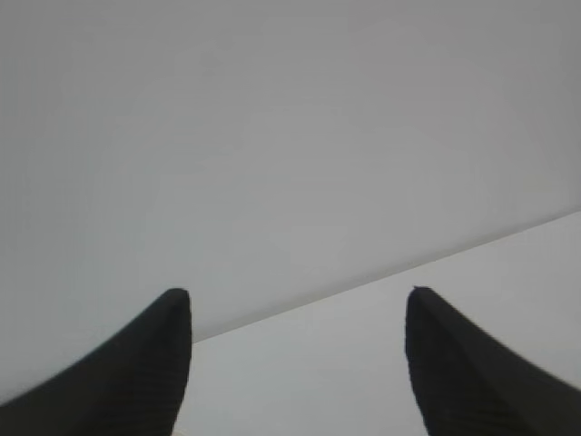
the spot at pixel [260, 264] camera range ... 56.4 centimeters
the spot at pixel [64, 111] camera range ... 40.6 centimeters
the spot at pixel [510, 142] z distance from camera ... 65.5 centimeters
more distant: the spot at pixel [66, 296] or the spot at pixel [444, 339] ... The spot at pixel [66, 296]
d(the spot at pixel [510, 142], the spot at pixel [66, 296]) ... 61.5 centimeters
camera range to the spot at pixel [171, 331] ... 10.3 centimeters
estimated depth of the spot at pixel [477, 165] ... 64.7 centimeters
